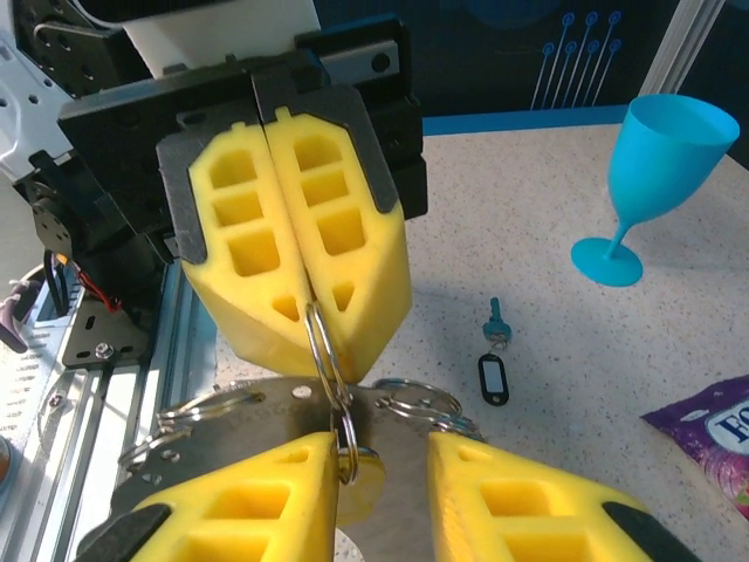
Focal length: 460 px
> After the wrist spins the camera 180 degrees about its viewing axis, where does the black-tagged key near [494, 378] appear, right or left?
left
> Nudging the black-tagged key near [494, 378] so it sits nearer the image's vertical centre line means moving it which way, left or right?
left
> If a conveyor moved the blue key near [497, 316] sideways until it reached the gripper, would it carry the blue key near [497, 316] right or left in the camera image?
left
